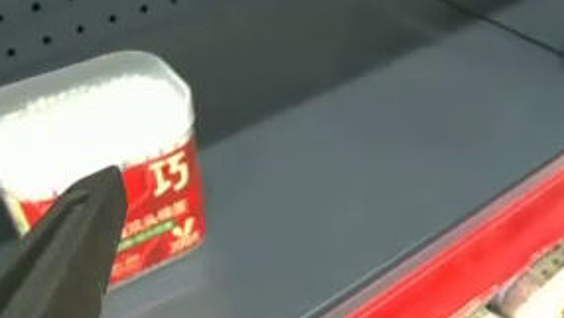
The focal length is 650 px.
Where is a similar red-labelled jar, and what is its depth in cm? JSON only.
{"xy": [91, 115], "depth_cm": 28.0}
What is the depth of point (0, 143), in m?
0.27
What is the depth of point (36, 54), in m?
0.47
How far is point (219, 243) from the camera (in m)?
0.34
